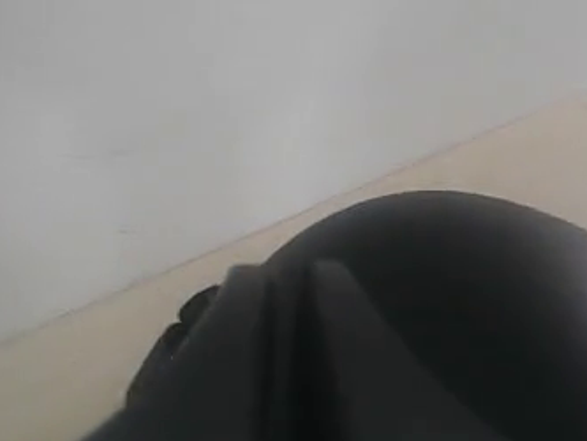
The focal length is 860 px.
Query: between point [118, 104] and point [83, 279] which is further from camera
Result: point [83, 279]
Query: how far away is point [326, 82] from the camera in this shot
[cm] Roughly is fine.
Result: 71
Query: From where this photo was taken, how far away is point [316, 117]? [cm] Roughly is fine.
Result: 73
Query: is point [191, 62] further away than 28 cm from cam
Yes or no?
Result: yes
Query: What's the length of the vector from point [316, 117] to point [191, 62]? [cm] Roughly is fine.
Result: 15
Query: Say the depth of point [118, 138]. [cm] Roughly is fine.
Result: 63
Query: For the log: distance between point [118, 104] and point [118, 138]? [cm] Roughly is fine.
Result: 3
